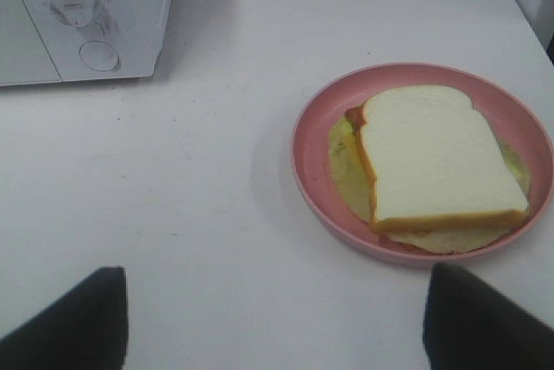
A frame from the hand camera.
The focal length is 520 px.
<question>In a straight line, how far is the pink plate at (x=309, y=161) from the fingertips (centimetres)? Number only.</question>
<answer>32.6</answer>
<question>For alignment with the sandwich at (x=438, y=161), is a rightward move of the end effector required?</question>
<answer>Yes.</answer>
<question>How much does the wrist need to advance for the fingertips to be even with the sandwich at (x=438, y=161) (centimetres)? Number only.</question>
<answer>26.2</answer>
